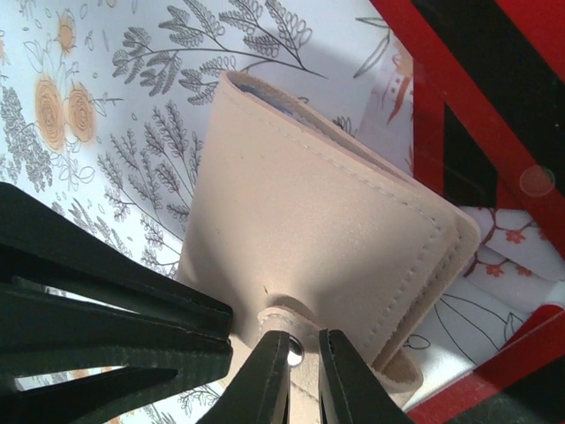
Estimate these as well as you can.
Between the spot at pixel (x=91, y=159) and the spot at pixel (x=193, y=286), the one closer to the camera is the spot at pixel (x=193, y=286).
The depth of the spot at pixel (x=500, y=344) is 8cm.
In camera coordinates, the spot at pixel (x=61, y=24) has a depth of 19cm.
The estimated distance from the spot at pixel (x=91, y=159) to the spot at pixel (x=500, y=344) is 20cm.
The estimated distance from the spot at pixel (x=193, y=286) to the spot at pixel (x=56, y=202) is 16cm.
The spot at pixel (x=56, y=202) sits 25cm from the camera.
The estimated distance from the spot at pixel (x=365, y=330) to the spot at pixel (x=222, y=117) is 6cm.
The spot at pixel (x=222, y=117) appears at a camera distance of 10cm.
